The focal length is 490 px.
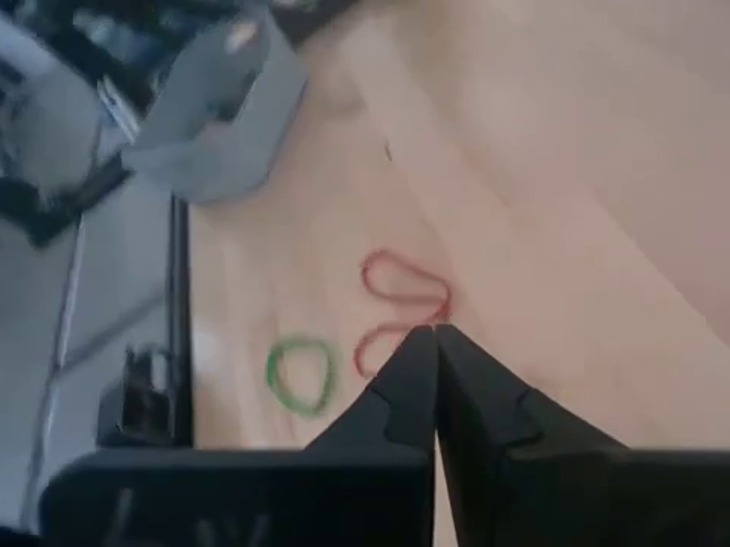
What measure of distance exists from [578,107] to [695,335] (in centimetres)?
17.9

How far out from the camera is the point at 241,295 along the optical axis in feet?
1.420

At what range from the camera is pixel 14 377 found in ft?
6.986

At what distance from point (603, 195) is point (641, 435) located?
14.0 centimetres

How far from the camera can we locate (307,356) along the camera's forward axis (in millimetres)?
353

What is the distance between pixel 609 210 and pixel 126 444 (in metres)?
0.349

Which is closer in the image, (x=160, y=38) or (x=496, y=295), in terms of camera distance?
(x=496, y=295)

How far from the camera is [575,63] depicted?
1.154 ft

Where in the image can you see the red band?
(402, 292)

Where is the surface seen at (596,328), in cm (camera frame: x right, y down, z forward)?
(12.1, 2.9, 25.1)

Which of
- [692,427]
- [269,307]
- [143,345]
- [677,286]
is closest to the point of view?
[692,427]

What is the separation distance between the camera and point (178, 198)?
579 mm

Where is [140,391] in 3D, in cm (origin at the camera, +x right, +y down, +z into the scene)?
(-16.5, 8.7, 37.2)

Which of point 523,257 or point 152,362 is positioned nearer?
point 523,257

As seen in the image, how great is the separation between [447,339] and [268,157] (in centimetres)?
44.3

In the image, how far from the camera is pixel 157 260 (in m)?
0.545

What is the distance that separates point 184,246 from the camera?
527 mm

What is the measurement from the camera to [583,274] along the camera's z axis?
10.61 inches
